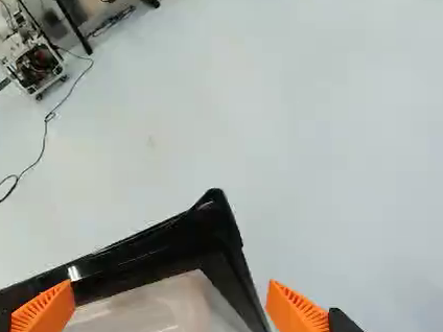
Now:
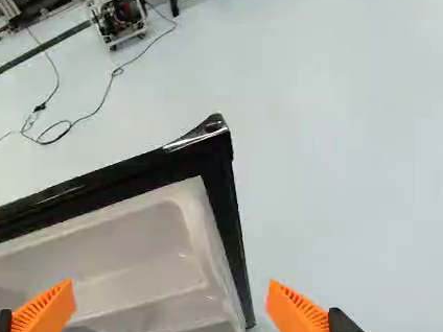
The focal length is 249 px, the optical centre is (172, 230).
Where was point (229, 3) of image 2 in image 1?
[135, 31]
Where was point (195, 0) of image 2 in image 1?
[105, 35]
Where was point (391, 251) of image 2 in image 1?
[346, 198]
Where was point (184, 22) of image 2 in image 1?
[100, 57]
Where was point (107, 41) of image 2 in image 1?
[30, 92]
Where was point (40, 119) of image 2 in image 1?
out of view
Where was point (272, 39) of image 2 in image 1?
[183, 51]
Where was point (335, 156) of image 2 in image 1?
[271, 133]
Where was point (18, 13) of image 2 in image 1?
out of view
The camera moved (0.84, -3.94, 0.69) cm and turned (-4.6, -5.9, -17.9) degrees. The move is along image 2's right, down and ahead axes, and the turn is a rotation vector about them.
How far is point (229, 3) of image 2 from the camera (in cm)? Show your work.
Match in image 1: (135, 31)
Lens distortion: too large to triangulate
Depth ~ 238.6 cm
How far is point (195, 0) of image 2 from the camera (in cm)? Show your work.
Match in image 1: (105, 35)
Lens distortion: too large to triangulate
Depth ~ 269.0 cm
